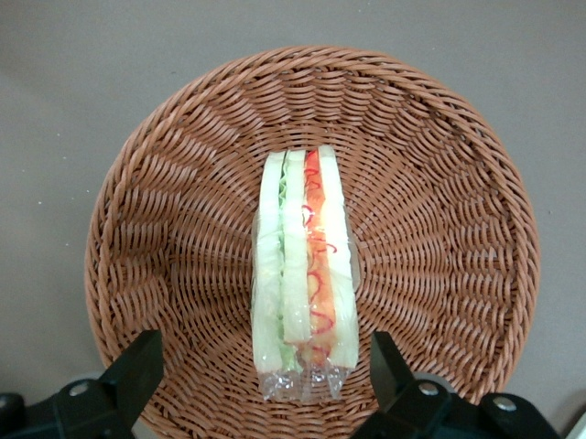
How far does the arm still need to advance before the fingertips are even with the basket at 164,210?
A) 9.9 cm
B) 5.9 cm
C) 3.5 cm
A
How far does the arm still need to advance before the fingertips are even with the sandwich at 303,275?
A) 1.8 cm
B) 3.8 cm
A
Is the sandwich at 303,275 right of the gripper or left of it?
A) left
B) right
B
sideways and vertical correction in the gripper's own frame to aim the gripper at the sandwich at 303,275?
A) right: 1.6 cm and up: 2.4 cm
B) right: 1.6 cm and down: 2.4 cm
A
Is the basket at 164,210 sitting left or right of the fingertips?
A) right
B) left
B
